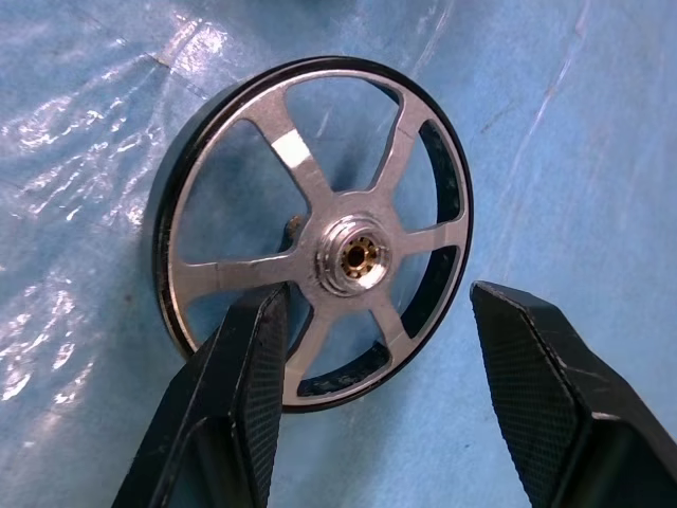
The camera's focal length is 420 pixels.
> So is the silver spoked rotor at pixel (318,228) further from the camera than 0.058 m, would you say?
yes
> distance camera the spot at pixel (113,119)
No need to be exact. Tell me briefly.
Around 0.10 m.
> What's the as-the-crow-flies distance from the silver spoked rotor at pixel (318,228) to the spot at pixel (243,420)? No need to be exact. Tell me briefly.
approx 0.04 m
> Check: the spot at pixel (147,210) nearer than 0.2 m to camera?
yes
> What distance is the spot at pixel (243,420) from the camera at? No need to be exact. Answer in a sentence.
I'd say 0.06 m.
> For this image, determine the depth of the spot at pixel (302,39). No need to be exact. Answer in a sentence.
It's roughly 0.12 m from the lens.
> What depth does the camera see the spot at pixel (373,183) at? No need to be exact. Answer in a sentence.
It's roughly 0.10 m from the lens.
